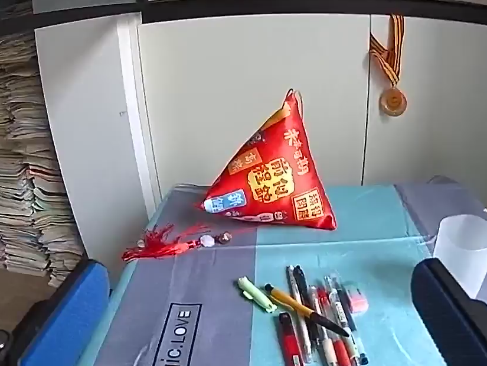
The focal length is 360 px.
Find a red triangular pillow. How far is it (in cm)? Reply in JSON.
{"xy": [270, 181], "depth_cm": 50.4}
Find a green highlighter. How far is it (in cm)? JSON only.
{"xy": [248, 288], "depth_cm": 42.4}
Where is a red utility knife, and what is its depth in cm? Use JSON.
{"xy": [287, 333], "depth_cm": 35.8}
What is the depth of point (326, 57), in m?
0.768
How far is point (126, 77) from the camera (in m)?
0.752
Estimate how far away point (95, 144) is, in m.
0.802
